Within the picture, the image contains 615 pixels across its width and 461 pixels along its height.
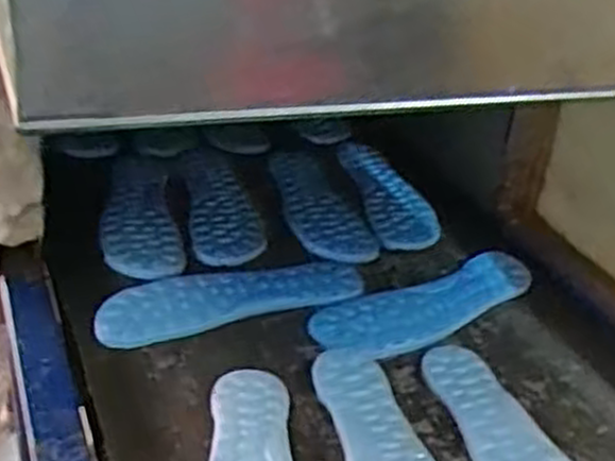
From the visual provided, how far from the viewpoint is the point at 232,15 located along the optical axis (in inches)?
17.64

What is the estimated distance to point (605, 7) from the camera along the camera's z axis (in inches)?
20.09

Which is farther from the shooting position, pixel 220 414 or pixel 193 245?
pixel 193 245

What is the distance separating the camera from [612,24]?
519 mm

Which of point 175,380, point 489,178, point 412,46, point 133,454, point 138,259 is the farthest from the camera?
point 489,178

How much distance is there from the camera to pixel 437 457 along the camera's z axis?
0.662m

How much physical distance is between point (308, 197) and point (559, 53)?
1.630 ft

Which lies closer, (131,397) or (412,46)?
(412,46)

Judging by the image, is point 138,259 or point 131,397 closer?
point 131,397

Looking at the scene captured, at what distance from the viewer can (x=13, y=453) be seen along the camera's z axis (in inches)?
49.00

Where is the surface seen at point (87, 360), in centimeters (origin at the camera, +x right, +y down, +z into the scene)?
(-18.7, 11.1, 71.7)

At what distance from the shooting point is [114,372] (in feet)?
2.332

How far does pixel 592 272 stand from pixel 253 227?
14.24 inches

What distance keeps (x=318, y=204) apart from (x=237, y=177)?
110 millimetres

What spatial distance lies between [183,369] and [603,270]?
439 millimetres

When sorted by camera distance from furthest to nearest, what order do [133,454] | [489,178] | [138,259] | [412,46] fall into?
[489,178] > [138,259] > [133,454] > [412,46]

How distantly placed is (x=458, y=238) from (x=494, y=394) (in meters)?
0.507

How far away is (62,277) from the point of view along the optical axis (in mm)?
853

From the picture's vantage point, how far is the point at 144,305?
2.558 ft

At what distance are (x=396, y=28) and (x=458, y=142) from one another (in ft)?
1.955

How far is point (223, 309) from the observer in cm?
79.6

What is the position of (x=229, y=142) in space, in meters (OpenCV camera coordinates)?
(-0.098, -0.111, 1.067)

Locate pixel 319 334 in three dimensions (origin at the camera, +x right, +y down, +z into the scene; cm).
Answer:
(1.1, 9.6, 77.6)
